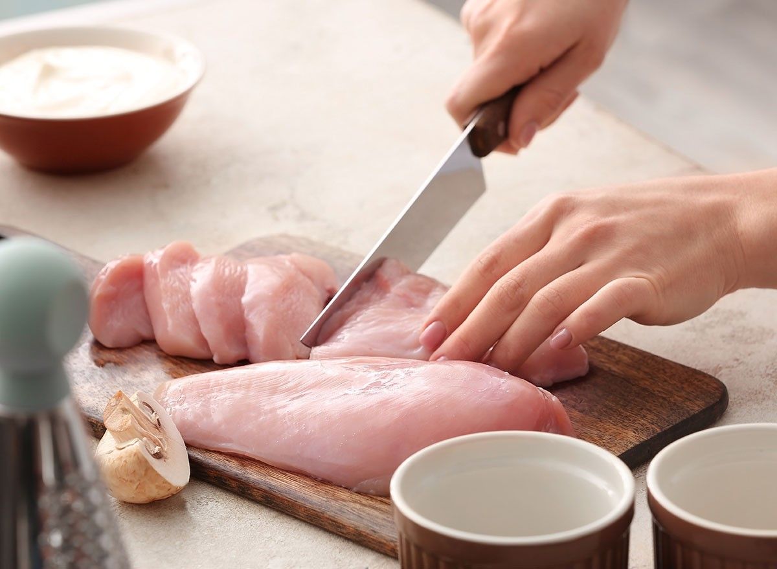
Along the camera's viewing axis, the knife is 82.4 centimeters out.
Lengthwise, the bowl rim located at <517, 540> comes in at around 8.4 centimeters.
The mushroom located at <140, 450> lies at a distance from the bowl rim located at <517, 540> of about 19.0 centimeters.
